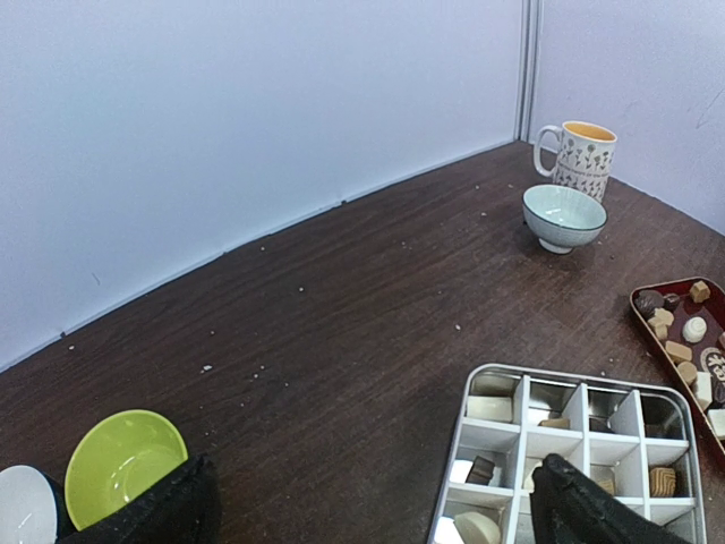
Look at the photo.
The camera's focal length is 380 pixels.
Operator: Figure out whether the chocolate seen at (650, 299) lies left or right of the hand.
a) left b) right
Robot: b
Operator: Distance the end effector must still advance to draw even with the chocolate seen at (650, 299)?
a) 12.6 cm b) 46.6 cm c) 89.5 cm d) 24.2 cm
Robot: d
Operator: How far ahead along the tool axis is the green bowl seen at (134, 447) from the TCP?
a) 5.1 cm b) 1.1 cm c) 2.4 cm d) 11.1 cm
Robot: d
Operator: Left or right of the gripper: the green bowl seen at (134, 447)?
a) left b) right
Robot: a
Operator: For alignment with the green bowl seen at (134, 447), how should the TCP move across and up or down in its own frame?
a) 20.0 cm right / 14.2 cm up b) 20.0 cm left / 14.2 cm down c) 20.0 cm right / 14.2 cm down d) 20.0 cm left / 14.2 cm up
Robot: b
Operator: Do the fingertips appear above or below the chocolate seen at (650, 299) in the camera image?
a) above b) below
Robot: b
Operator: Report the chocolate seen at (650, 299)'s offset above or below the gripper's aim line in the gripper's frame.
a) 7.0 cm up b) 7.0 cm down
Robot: b
